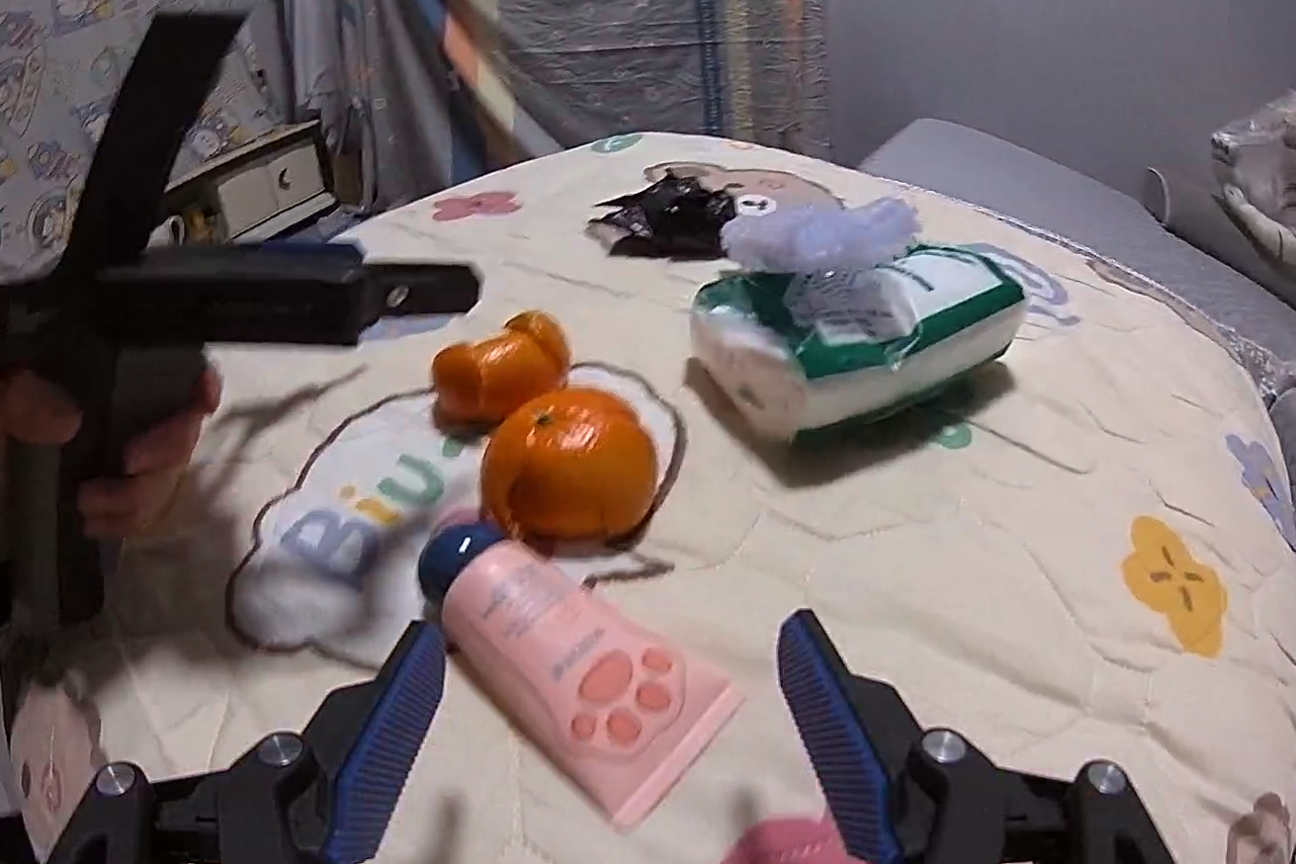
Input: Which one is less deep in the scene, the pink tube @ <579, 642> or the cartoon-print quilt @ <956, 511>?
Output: the pink tube
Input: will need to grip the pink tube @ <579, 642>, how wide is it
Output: 42 mm
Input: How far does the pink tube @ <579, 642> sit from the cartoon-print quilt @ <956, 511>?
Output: 152 mm
